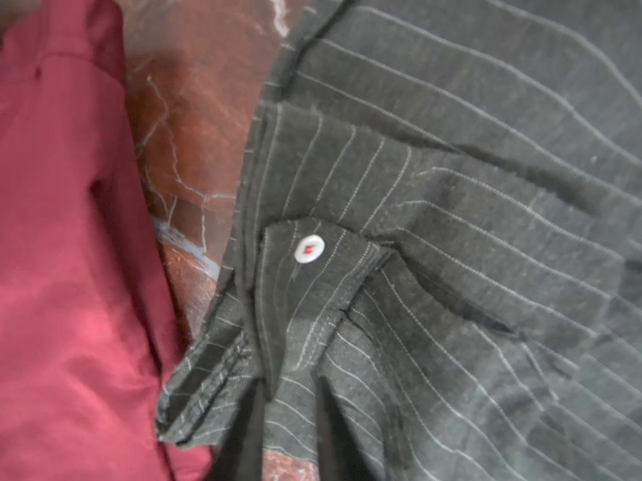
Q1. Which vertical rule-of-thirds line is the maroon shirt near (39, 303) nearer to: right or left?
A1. Left.

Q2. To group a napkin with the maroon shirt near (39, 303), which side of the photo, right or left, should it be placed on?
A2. Left.

